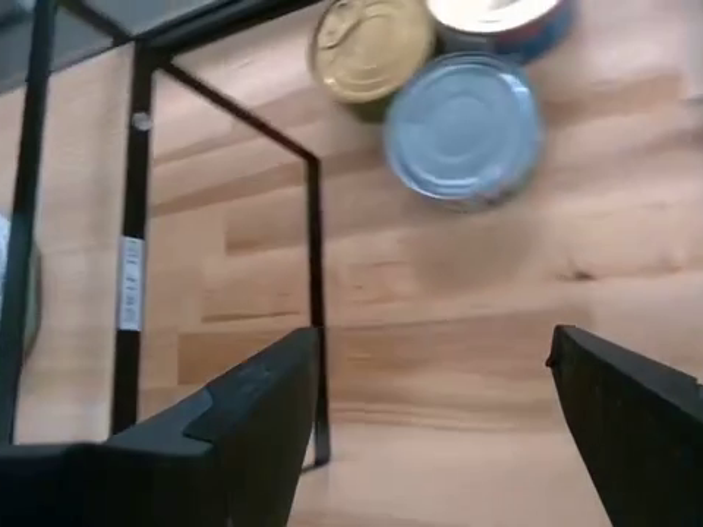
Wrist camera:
Side of the gold tin at <371, 47> the gripper is on (as seen in the image): right
The correct sideways move for the gripper to avoid the pale-blue tin at <462, 126> is to the left.
